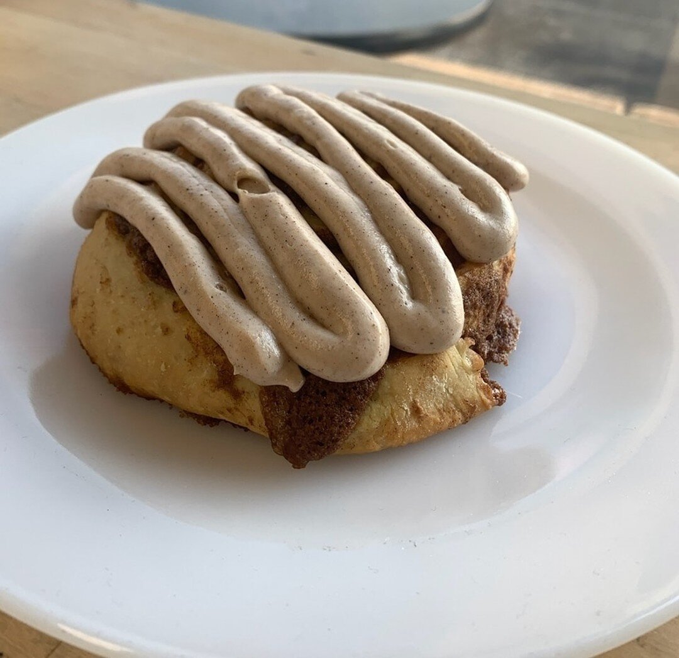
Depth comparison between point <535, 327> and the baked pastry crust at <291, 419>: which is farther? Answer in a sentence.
Of point <535, 327> and the baked pastry crust at <291, 419>, the more remote from the camera is point <535, 327>.
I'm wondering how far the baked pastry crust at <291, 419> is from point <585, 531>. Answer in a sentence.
The distance from point <585, 531> to the baked pastry crust at <291, 419> is 0.072 metres.
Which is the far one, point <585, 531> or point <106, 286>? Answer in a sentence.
Ranking point <585, 531> and point <106, 286> by depth, the farther comes out as point <106, 286>.
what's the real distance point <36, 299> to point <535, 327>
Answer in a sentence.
The direct distance between point <36, 299> and point <535, 327> works out to 0.134 metres.
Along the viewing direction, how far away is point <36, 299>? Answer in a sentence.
Point <36, 299> appears at a camera distance of 0.324 metres.
